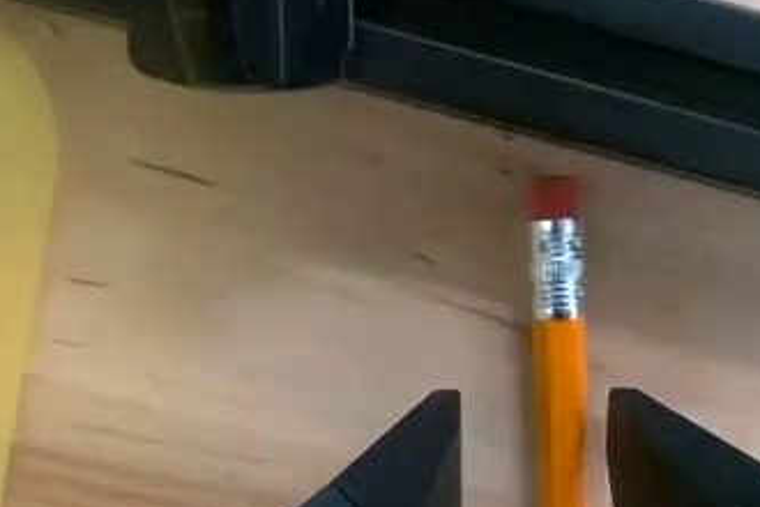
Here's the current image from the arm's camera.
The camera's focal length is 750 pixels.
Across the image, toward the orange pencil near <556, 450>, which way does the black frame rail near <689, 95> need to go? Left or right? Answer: left
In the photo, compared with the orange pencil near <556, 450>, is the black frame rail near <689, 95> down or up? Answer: up
